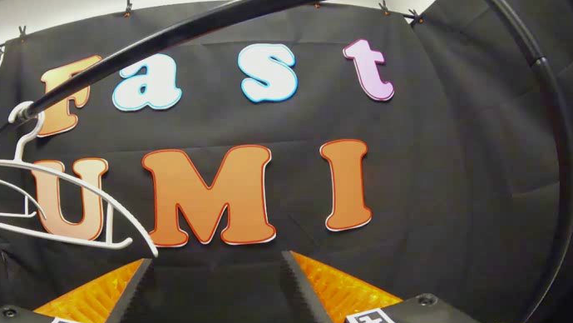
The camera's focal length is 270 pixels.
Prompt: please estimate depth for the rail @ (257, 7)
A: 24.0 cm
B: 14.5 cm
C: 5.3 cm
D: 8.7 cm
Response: B: 14.5 cm

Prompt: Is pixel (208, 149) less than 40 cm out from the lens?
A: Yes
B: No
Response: B: No

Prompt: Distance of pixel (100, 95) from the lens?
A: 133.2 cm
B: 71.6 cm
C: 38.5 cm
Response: B: 71.6 cm

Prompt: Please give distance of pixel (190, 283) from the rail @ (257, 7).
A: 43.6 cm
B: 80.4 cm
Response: B: 80.4 cm

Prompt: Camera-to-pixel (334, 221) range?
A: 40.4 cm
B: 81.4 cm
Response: B: 81.4 cm

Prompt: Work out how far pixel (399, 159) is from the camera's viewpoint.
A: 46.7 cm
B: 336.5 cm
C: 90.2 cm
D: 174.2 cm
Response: C: 90.2 cm

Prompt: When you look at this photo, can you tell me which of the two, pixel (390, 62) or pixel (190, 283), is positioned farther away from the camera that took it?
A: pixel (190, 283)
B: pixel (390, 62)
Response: B: pixel (390, 62)

